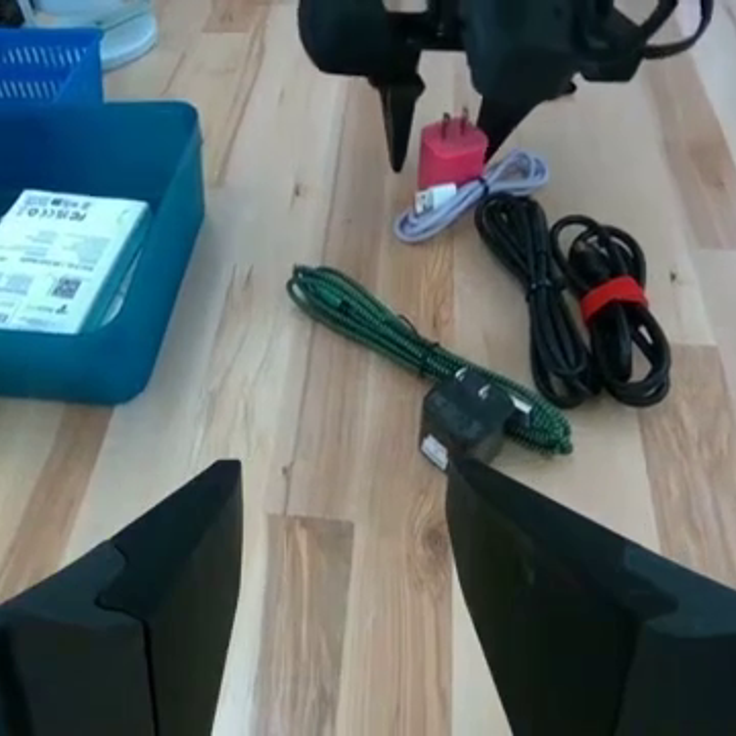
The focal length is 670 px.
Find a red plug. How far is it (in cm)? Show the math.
Location: (452, 152)
Opposite edges: (420, 149), (485, 149)
Span in pixels = 485 − 420 = 65 px
Actual span ≈ 3.9 cm
Distance from the camera = focal length × actual span / span in pixels = 670 × 3.9 / 65 = 40.2 cm
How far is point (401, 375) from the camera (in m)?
0.348
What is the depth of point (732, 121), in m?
0.448
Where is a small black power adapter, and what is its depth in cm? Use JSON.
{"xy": [471, 407], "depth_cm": 28.5}
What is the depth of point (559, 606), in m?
0.072
